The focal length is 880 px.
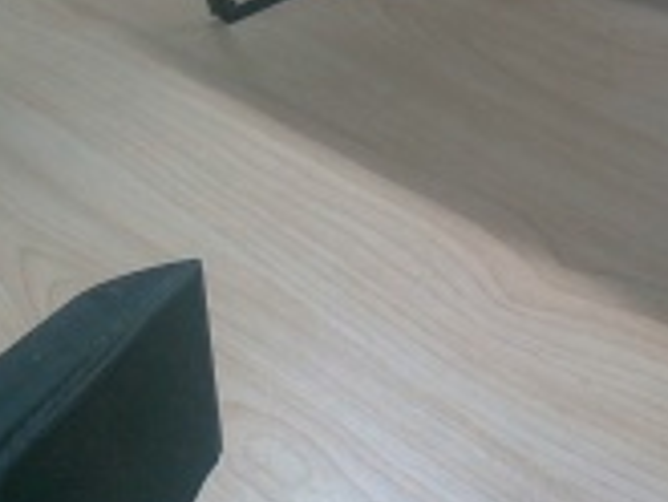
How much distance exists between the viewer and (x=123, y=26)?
0.710 meters

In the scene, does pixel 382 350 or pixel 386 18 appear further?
pixel 386 18

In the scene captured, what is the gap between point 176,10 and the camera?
72.5 centimetres

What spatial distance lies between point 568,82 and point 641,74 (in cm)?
4.6

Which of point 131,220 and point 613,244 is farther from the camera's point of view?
point 131,220

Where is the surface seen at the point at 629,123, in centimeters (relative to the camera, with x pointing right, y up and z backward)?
(17.0, 7.4, -48.8)

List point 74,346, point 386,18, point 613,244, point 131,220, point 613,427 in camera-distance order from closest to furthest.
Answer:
point 74,346
point 613,427
point 613,244
point 131,220
point 386,18

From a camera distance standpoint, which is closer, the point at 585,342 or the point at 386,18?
the point at 585,342

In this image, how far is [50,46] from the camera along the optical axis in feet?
2.300

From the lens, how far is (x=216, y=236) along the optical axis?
0.479 metres

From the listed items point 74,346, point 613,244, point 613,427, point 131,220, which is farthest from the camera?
point 131,220

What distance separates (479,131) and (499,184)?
56 mm

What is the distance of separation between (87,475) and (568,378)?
0.299 m

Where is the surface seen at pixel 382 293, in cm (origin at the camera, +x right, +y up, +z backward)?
(2.4, -2.0, -41.8)

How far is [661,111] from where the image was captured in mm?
492

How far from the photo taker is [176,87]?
0.617 meters

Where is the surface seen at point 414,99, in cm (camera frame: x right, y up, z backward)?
(5.2, 9.5, -55.2)

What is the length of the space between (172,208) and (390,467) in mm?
225

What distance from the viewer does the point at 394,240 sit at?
0.448 metres

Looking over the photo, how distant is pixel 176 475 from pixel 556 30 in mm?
558

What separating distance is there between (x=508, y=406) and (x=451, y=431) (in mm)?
25

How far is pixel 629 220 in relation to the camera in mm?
422

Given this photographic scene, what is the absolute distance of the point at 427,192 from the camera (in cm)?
47.4
